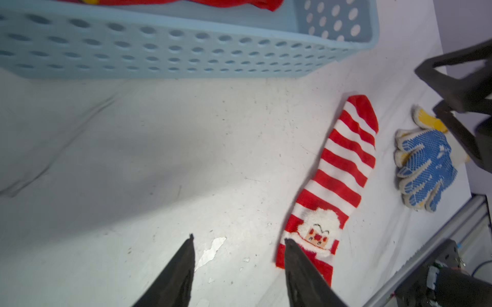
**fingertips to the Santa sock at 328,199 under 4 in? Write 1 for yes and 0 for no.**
0

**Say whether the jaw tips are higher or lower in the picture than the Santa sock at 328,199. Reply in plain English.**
The jaw tips are lower in the picture.

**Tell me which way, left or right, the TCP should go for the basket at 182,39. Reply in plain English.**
Relative to my fingers, the basket at 182,39 is on my left.

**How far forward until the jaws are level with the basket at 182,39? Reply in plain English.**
The axial distance from the jaws to the basket at 182,39 is 2 in.

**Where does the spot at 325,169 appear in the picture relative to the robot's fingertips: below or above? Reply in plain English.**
The spot at 325,169 appears above the robot's fingertips in the picture.

